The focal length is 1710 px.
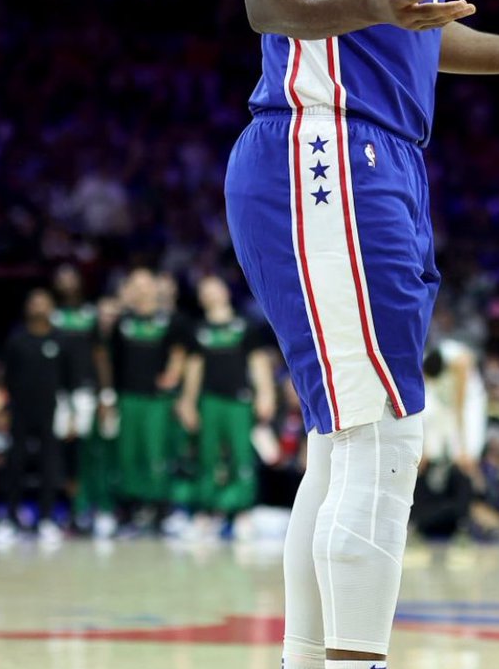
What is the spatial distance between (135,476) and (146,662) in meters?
9.00

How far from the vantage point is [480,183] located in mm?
22775

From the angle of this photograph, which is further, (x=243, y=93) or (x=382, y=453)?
(x=243, y=93)

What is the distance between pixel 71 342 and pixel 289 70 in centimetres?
1121

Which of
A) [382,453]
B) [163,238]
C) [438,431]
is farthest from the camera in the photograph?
[163,238]

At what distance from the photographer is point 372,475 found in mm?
3463

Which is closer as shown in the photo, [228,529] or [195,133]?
[228,529]

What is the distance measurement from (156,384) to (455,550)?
10.6ft

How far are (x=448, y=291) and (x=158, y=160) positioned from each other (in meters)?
4.15

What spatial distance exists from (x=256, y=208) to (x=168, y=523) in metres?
11.5

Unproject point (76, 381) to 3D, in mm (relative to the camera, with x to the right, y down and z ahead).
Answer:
(-1467, 396, 14658)

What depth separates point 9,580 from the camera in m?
9.87

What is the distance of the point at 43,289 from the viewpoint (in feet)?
57.2

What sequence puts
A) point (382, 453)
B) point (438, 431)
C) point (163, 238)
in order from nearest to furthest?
point (382, 453) → point (438, 431) → point (163, 238)

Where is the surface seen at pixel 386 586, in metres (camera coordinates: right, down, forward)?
(0.27, 0.50, 3.44)

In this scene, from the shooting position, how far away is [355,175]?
351 centimetres

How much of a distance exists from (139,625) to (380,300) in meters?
4.26

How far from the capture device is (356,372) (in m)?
3.47

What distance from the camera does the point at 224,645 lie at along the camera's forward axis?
6714 millimetres

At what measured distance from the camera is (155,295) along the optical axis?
1507 centimetres

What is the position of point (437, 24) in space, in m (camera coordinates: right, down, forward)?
(0.35, -0.58, 3.14)

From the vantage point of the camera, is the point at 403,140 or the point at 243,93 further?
the point at 243,93

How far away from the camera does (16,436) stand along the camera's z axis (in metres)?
14.7
